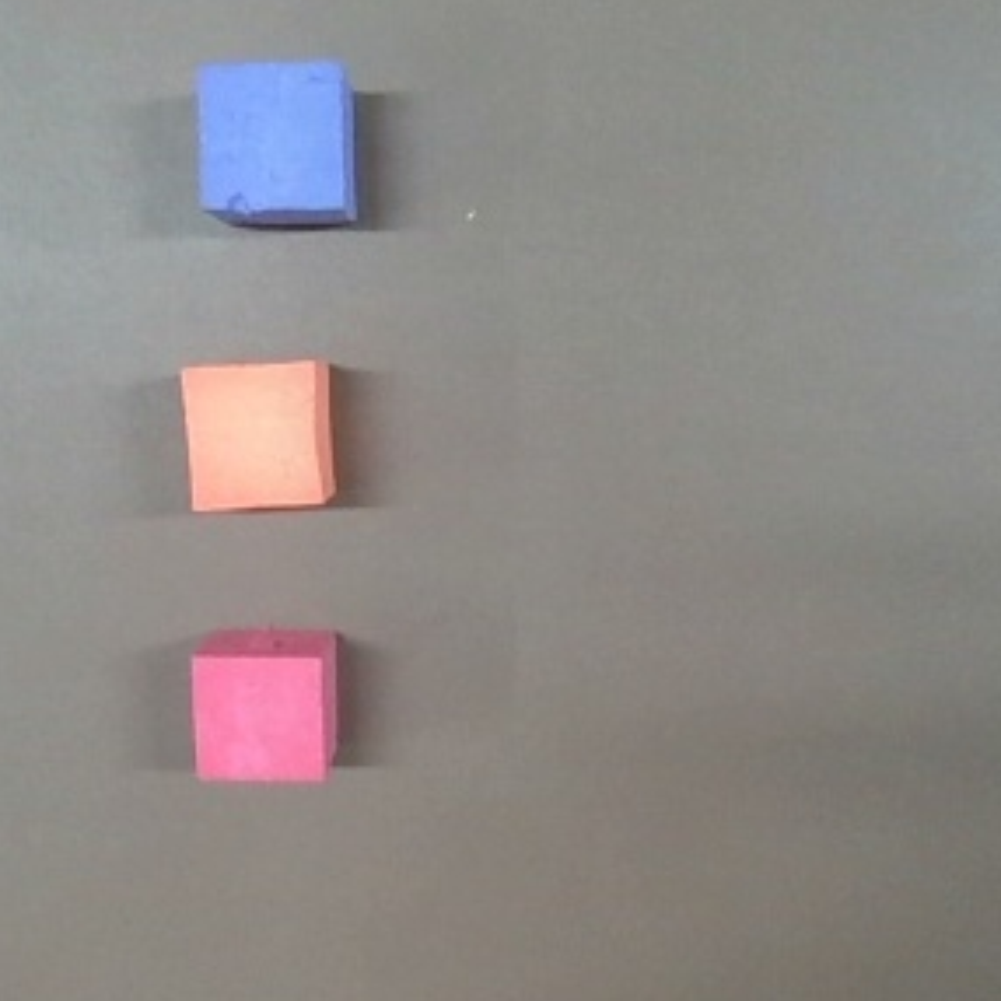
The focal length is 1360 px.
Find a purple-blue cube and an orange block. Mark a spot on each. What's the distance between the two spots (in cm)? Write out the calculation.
Purple-blue cube: pixel (267, 117), depth ≈ 56.5 cm
Orange block: pixel (260, 442), depth ≈ 58.8 cm
Offset across the image ≈ 13.3 cm
Depth offset = 58.8 - 56.5 = 2.3 cm
Straight-line distance = sqrt(offset across the image^2 + depth offset^2) = sqrt(13.3^2 + 2.3^2) = 13.5 cm
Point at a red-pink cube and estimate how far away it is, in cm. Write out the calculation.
Position in the image: (260, 677)
Edge pixels: (266, 631), (266, 778)
Span in the image = 778 - 631 = 147 px
Physical span ≈ 6.9 cm
Distance = focal length * physical span / span in the image = 1360 * 6.9 / 147 = 63.8 cm
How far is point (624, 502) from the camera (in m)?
0.654
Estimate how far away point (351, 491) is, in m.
0.657
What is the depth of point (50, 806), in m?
0.696
